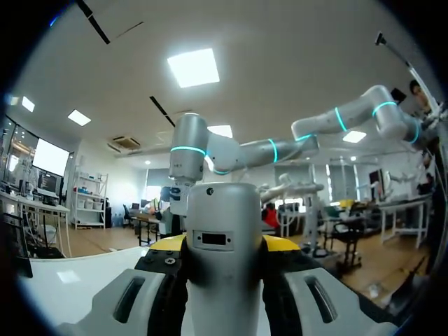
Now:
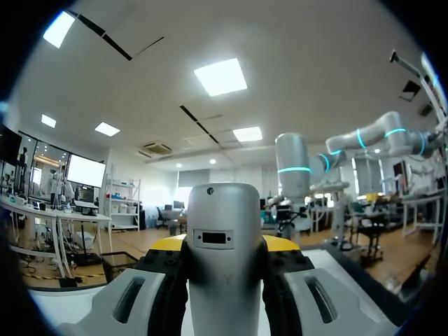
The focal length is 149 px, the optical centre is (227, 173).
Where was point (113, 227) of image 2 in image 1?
[78, 223]
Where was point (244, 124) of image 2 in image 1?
[213, 121]
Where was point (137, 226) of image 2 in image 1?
[103, 224]
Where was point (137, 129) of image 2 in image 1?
[107, 120]
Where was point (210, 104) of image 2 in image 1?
[180, 97]
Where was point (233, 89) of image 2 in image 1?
[205, 81]
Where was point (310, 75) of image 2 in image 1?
[288, 73]
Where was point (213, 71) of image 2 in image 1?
[186, 61]
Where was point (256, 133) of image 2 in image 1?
[226, 132]
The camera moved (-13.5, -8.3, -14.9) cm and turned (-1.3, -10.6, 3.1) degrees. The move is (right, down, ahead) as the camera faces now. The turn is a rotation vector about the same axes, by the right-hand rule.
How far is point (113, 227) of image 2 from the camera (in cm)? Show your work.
Same point in image 1: (78, 223)
Lens distortion: too large to triangulate
Depth by eye ≈ 319.5 cm
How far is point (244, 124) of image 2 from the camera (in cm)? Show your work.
Same point in image 1: (213, 121)
Lens distortion: small
With the camera's turn undone = (213, 121) rotated by (1.3, 10.6, -3.1) degrees = (238, 117)
Shift in y = 117 − 124 = -7 px, too small to triangulate
Depth by eye ≈ 302.9 cm
